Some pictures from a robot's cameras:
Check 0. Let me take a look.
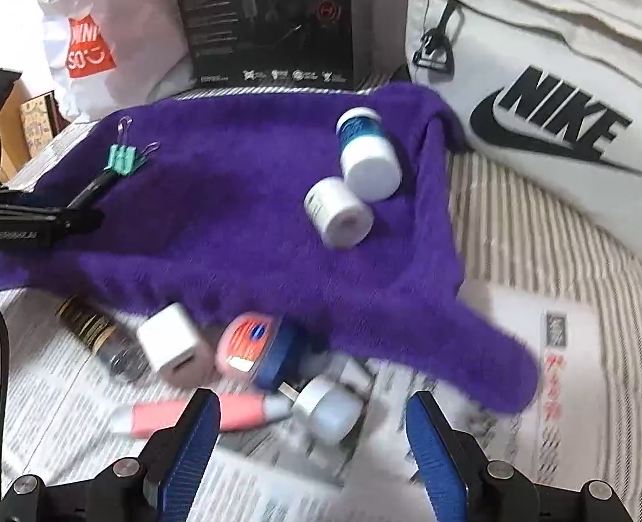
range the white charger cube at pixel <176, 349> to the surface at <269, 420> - 5.2 centimetres.
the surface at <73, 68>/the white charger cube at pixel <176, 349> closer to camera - The white charger cube at pixel <176, 349>.
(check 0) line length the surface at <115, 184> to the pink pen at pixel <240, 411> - 24.8 centimetres.
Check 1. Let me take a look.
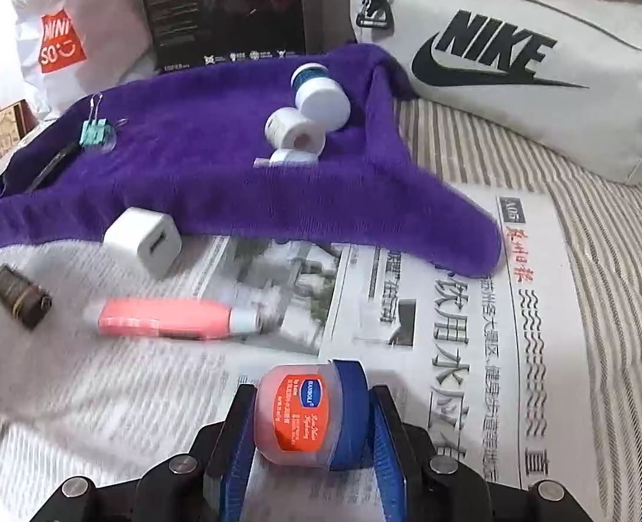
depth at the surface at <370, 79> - 27.5 centimetres.
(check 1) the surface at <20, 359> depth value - 13.8 centimetres.
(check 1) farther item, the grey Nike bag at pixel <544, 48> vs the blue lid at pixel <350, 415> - The grey Nike bag.
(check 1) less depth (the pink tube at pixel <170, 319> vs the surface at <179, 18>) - The pink tube at pixel <170, 319>.
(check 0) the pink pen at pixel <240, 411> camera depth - 14.3 centimetres.
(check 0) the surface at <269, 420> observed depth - 14.6 centimetres.
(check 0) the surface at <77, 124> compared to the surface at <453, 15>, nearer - The surface at <453, 15>.
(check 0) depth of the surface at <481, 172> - 26.6 centimetres.
